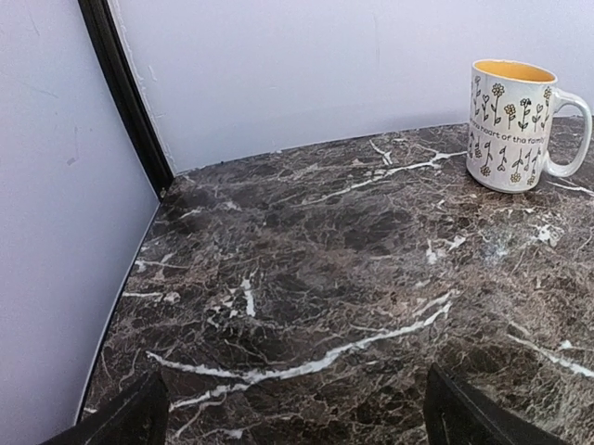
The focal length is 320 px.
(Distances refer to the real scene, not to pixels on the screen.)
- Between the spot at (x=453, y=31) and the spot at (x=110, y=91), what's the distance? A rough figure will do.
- 50 cm
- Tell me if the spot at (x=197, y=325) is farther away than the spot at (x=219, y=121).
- no
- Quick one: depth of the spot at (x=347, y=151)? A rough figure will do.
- 40 cm
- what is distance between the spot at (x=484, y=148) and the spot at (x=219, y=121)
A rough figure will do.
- 35 cm
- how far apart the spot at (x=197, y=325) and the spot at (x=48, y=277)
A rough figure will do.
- 16 cm
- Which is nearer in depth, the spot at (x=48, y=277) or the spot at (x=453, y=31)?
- the spot at (x=48, y=277)
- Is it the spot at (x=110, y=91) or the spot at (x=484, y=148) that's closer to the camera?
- the spot at (x=484, y=148)
